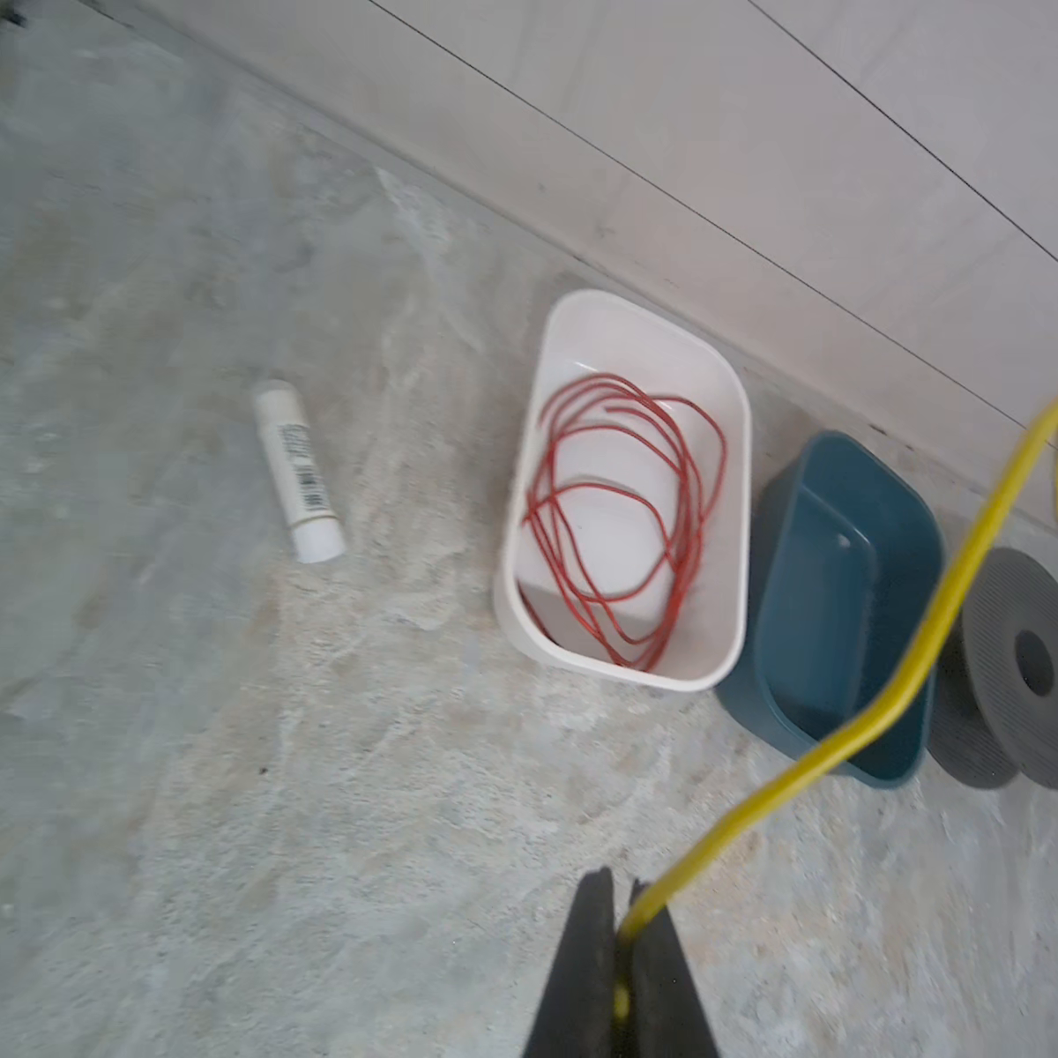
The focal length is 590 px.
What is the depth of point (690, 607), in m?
0.423
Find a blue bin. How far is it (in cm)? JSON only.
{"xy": [849, 548], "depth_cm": 54.5}
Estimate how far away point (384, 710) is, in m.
0.333
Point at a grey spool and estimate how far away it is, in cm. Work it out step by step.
Position in the image: (1019, 692)
Edges: (1013, 776), (1033, 559)
Size in the image = √((1033 - 1013)² + (776 - 559)²) = 218 px
Actual size ≈ 19.9 cm
Distance = focal length × actual size / size in the image = 590 × 19.9 / 218 = 53.9 cm
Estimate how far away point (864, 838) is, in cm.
46.4
